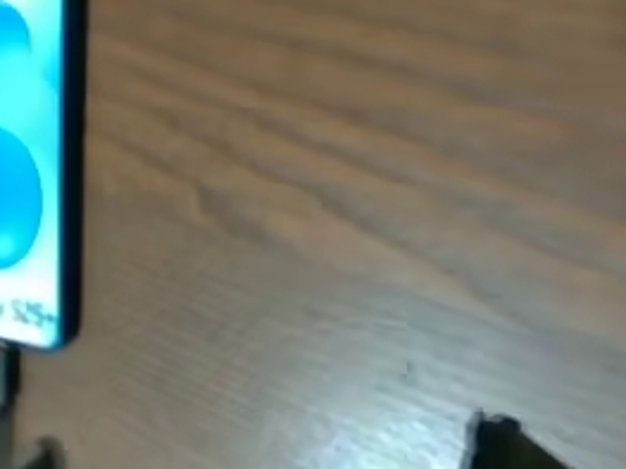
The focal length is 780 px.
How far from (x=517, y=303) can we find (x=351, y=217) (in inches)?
2.10

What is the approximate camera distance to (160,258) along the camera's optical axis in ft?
0.873

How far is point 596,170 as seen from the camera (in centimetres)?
20.3

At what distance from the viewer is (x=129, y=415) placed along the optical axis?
277 millimetres

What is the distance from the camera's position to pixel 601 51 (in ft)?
0.657

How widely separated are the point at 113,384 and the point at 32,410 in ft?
0.151

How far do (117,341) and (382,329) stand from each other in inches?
4.05

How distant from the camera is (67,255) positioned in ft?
0.907

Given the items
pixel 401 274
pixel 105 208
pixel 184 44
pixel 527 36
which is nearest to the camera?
pixel 527 36

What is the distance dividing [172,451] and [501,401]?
0.118 metres

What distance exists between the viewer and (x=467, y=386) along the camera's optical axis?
22.2cm

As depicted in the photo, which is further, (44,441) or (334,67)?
(44,441)

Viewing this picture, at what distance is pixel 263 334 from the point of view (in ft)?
0.820

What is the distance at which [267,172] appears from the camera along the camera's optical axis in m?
0.245

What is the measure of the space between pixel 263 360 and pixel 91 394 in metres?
0.077

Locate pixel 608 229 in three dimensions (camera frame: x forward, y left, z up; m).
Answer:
(0.203, -0.075, 0.001)

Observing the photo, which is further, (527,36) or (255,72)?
(255,72)

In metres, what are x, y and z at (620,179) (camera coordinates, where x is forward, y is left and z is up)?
(0.201, -0.077, 0.014)

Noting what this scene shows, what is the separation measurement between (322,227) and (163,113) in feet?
0.231

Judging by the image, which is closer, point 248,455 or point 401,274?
point 401,274

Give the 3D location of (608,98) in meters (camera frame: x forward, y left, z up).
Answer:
(0.201, -0.074, 0.034)

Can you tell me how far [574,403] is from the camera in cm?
21.0

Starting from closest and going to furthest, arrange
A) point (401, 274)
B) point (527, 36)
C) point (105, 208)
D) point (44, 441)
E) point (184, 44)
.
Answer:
point (527, 36) → point (401, 274) → point (184, 44) → point (105, 208) → point (44, 441)
